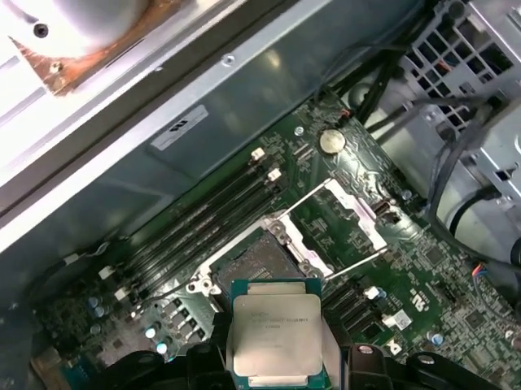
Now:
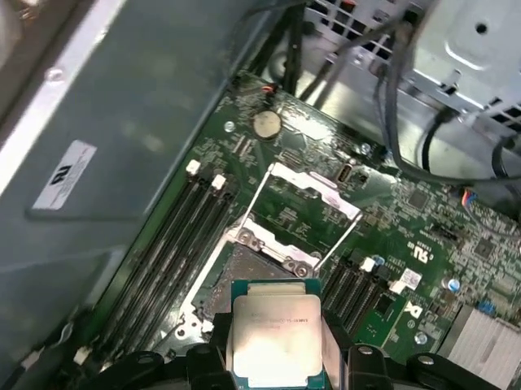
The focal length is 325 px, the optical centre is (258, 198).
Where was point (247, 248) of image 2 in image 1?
[275, 239]
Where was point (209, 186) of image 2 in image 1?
[263, 175]
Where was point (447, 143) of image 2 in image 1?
[478, 217]
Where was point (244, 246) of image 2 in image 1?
[273, 236]
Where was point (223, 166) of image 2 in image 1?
[280, 162]
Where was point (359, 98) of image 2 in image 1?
[416, 149]
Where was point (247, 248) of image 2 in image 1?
[274, 238]
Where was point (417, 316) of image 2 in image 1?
[394, 353]
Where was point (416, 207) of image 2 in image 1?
[430, 261]
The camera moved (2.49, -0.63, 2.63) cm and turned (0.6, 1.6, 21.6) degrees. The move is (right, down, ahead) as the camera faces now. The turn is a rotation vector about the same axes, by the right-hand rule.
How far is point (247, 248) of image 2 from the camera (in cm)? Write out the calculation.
Same point in image 1: (275, 239)
Lens distortion: small
With the camera's turn undone = (275, 239) rotated by (-0.6, -1.6, -21.6) degrees = (281, 235)
Disparity in x = 281 − 247 = 34 px
Pixels from centre = 281 − 258 = 23 px
Depth = (focal length × move right − pixels from centre × move ahead) ÷ disparity = (325 × 2.49 − 23 × 2.63) ÷ 34 = (809.25 − 60.49) ÷ 34 = 748.76 ÷ 34 = 22.0 cm
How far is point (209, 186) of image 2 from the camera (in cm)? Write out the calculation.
Same point in image 1: (263, 175)
Lens distortion: small
With the camera's turn undone = (263, 175) rotated by (-0.6, -1.6, -21.6) degrees = (246, 180)
Disparity in x = 246 − 209 = 37 px
Pixels from centre = 246 − 258 = -12 px
Depth = (focal length × move right − pixels from centre × move ahead) ÷ disparity = (325 × 2.49 − (-12) × 2.63) ÷ 37 = (809.25 − (-31.56)) ÷ 37 = 840.81 ÷ 37 = 22.7 cm
